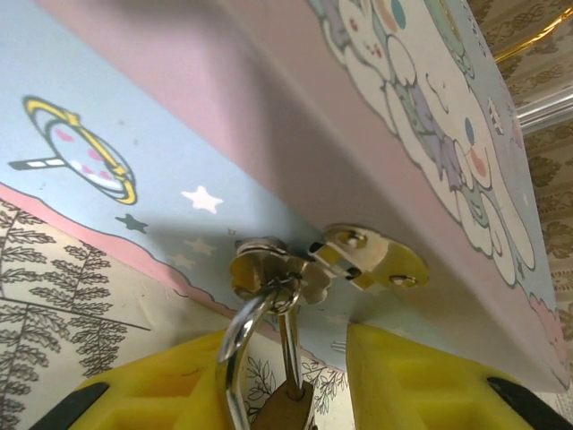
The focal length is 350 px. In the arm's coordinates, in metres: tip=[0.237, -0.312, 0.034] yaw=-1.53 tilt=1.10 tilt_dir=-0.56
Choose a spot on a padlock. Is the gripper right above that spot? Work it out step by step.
Padlock: at (286, 412)
Where the gripper would land: (296, 343)
Offset right in the picture ~ 0.000 m
Offset up in the picture ~ -0.017 m
Picture right, in the arm's axes = (cos(yaw), sin(yaw)) = (cos(-1.53), sin(-1.53)) = (0.041, -0.999)
Picture up, in the arm's axes = (-sin(yaw), cos(yaw)) = (0.999, 0.041)
Move = offset right * picture right + offset up * picture up = 0.000 * (0.041, -0.999) + (-0.017) * (0.999, 0.041) = (-0.017, -0.001) m
New position = tip + move = (0.237, -0.312) + (-0.017, -0.001) = (0.220, -0.313) m
Length of the move = sqrt((-0.017)**2 + (-0.001)**2) = 0.017 m
Lined up (within 0.02 m)? 0.017 < 0.02, so yes
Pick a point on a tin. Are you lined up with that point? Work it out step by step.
Tin: at (134, 107)
Where the gripper would land: (296, 343)
Offset right in the picture ~ -0.061 m
Offset up in the picture ~ 0.028 m
Picture right, in the arm's axes = (cos(yaw), sin(yaw)) = (cos(-1.53), sin(-1.53)) = (0.041, -0.999)
Picture up, in the arm's axes = (-sin(yaw), cos(yaw)) = (0.999, 0.041)
Move = offset right * picture right + offset up * picture up = -0.061 * (0.041, -0.999) + 0.028 * (0.999, 0.041) = (0.025, 0.062) m
New position = tip + move = (0.237, -0.312) + (0.025, 0.062) = (0.262, -0.250) m
Length of the move = sqrt(0.025**2 + 0.062**2) = 0.067 m
Lined up (within 0.02 m)? 0.067 >= 0.02, so no
